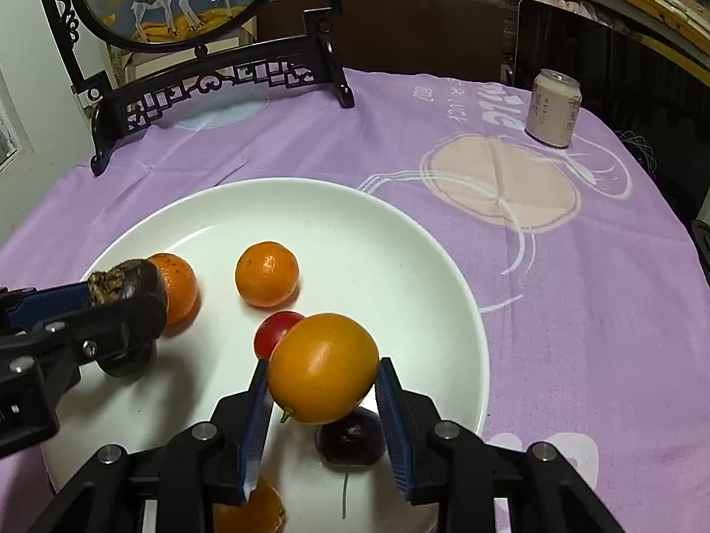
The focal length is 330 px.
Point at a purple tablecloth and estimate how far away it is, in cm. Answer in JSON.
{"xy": [575, 310], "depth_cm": 17.7}
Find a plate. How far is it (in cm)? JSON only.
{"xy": [332, 212], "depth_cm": 22.0}
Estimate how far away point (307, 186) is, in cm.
22.4
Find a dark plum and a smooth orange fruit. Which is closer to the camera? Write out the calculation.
Dark plum: pixel (349, 440), depth ≈ 12.5 cm
Smooth orange fruit: pixel (323, 366), depth ≈ 9.9 cm
Depths: 9.9 < 12.5
Closer: smooth orange fruit
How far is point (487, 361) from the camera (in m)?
0.135
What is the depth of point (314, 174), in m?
0.292
